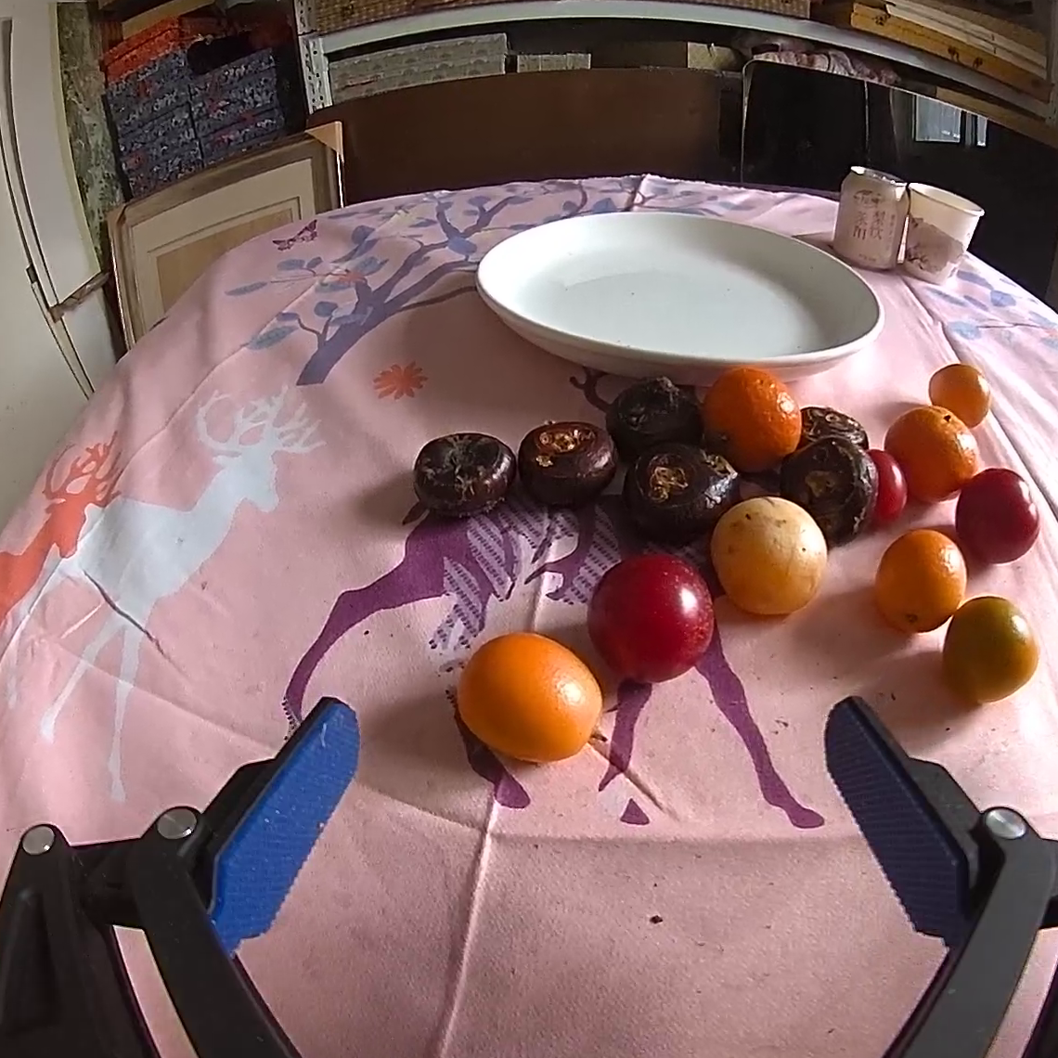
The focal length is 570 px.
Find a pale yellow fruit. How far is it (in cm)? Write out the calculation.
Location: (766, 543)
Edge pixels: (745, 501), (795, 609)
Apparent size = √((795 − 745)² + (609 − 501)²) = 119 px
Physical size ≈ 4.1 cm
Distance from the camera = focal length × physical size ÷ apparent size = 570 × 4.1 ÷ 119 = 19.6 cm
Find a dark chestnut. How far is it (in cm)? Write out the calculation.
Location: (564, 464)
Edge pixels: (518, 464), (616, 464)
Apparent size = 616 − 518 = 98 px
Physical size ≈ 4.0 cm
Distance from the camera = focal length × physical size ÷ apparent size = 570 × 4.0 ÷ 98 = 23.3 cm
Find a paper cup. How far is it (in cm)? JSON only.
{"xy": [941, 221], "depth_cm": 36.9}
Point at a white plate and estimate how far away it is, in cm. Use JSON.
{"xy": [632, 291], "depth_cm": 36.0}
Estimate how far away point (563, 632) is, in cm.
19.4
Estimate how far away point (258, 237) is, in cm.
56.0
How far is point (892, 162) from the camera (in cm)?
191.1
